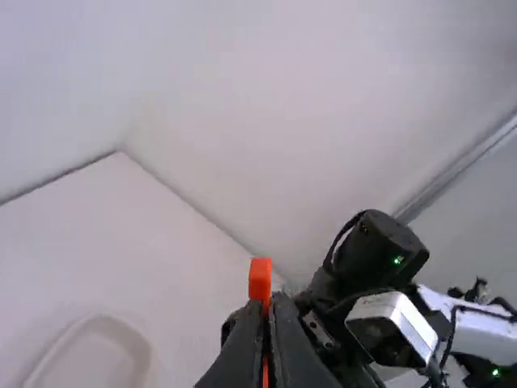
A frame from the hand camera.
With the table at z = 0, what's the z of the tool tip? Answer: 47.5 cm.
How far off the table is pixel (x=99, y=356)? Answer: 0.0 cm.
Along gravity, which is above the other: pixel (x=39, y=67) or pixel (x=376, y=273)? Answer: Pixel (x=376, y=273).
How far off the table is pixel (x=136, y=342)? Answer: 2.4 cm.
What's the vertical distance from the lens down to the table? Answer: 53.1 cm.
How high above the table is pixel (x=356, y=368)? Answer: 40.8 cm.
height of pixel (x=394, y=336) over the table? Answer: 45.7 cm.
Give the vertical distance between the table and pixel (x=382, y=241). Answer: 47.7 cm.
